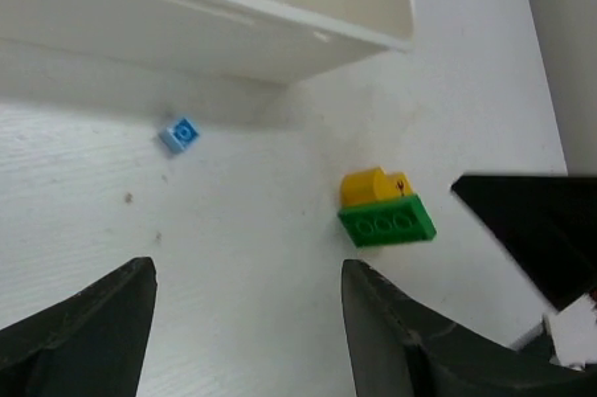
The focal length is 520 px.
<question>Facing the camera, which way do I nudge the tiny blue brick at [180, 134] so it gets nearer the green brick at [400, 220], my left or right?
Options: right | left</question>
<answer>left</answer>
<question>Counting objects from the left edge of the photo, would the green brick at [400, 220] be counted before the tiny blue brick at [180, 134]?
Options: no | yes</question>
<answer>no</answer>
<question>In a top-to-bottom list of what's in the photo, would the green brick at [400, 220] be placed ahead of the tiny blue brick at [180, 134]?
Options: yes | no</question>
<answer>no</answer>
